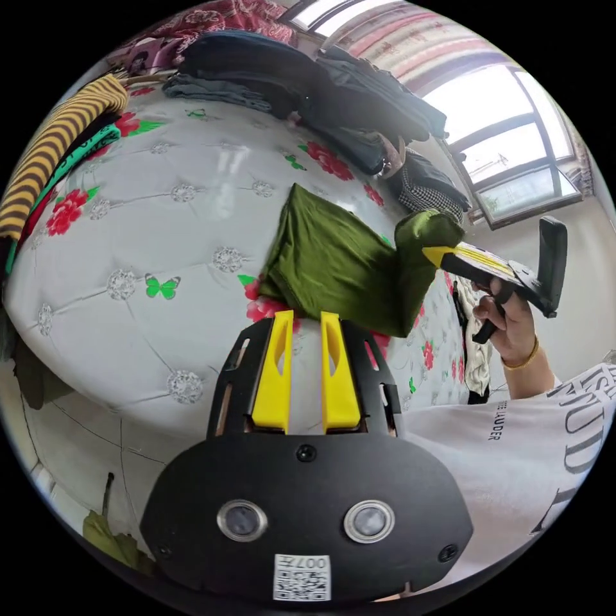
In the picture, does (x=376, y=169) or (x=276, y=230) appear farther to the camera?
(x=376, y=169)

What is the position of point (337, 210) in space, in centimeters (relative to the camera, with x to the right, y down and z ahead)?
(5.5, -21.2, 33.4)

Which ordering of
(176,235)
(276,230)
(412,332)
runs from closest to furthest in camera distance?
(176,235), (276,230), (412,332)

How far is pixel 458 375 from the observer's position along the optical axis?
0.691 meters

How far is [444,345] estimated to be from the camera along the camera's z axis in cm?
58.4

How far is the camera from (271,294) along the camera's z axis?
226 millimetres

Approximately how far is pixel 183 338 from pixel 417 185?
752 mm

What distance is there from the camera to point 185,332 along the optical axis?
0.552ft

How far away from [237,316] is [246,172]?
254mm

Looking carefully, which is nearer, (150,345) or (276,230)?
(150,345)

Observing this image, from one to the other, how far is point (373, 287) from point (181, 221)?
1.134 ft

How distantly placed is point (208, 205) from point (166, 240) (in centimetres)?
8.1

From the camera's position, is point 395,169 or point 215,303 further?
point 395,169

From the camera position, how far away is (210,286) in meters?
0.195

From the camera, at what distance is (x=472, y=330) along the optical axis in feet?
2.795

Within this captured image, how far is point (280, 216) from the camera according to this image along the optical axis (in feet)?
0.890

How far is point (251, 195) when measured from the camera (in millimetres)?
249

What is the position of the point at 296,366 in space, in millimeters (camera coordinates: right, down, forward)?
(-19, 69, 234)

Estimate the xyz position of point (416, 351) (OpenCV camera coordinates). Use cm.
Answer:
(28.4, 10.1, 43.1)

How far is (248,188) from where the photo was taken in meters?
0.246

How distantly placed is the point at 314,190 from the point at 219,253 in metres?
0.256

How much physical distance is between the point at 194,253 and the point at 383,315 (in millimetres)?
342

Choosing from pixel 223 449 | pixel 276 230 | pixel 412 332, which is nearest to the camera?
pixel 223 449
